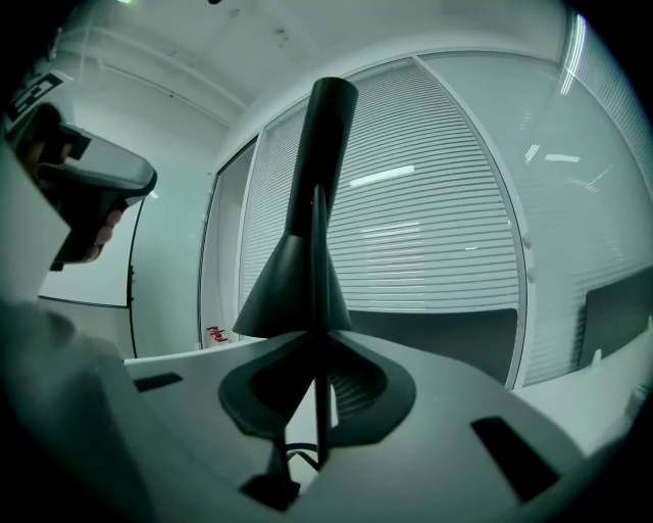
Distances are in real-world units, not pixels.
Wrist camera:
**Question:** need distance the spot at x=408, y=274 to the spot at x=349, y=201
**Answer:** 32.5 centimetres

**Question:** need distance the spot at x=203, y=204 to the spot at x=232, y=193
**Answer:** 56.4 centimetres

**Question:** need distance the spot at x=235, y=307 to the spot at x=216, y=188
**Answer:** 145.9 centimetres

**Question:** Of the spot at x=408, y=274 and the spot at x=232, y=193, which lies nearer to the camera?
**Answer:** The spot at x=408, y=274

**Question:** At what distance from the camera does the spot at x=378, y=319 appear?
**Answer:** 44.2 centimetres

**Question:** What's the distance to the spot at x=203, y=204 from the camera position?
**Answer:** 136.3 centimetres

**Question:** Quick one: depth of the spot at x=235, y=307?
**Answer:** 80.3 centimetres

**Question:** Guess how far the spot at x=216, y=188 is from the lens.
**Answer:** 145.2 centimetres

